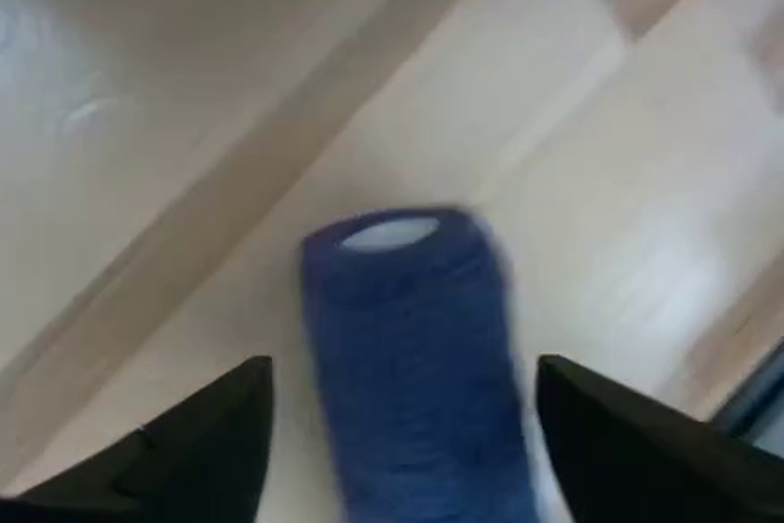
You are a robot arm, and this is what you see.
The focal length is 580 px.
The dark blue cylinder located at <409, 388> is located 0.4 cm from the end effector's fingertips.
